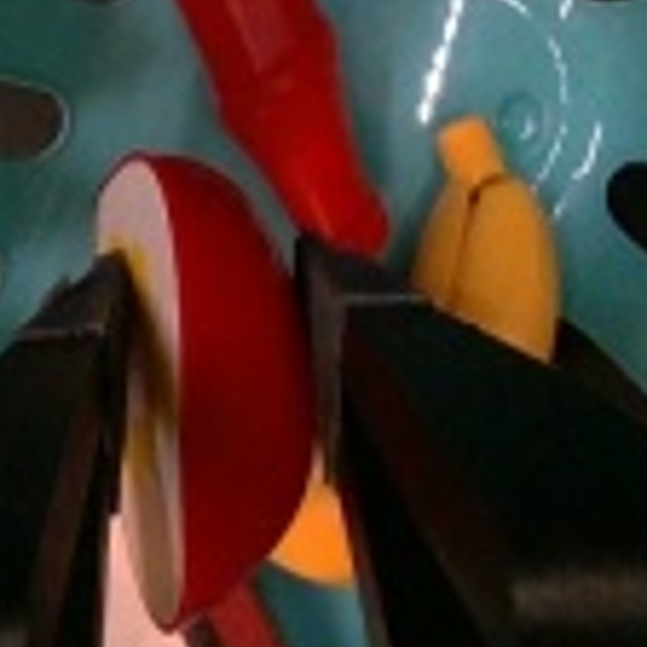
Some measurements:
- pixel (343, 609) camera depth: 0.215 m
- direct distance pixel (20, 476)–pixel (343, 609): 0.141 m
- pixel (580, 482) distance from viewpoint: 0.086 m
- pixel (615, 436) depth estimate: 0.092 m
